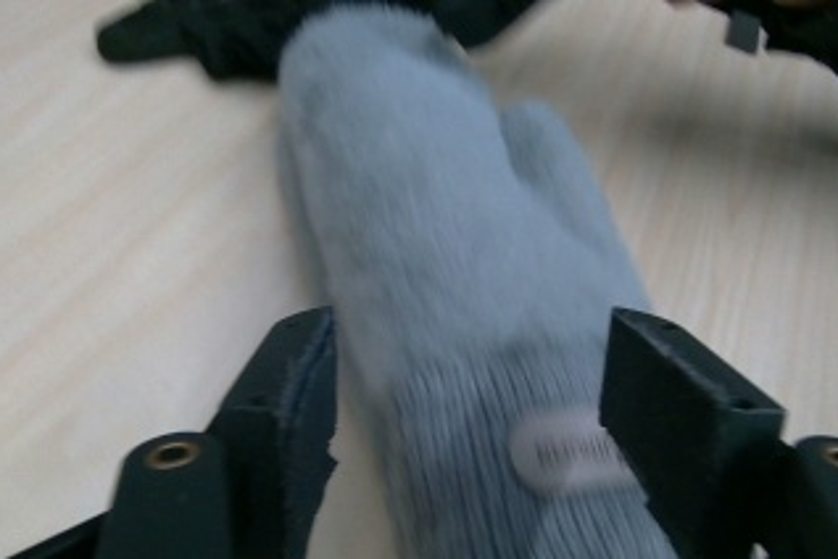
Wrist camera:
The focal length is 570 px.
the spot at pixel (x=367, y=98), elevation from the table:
6 centimetres.
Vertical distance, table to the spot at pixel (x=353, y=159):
6 centimetres.
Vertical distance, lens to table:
19 centimetres.
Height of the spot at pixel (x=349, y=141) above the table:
6 centimetres.
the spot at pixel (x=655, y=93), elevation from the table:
0 centimetres.
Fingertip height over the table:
9 centimetres.
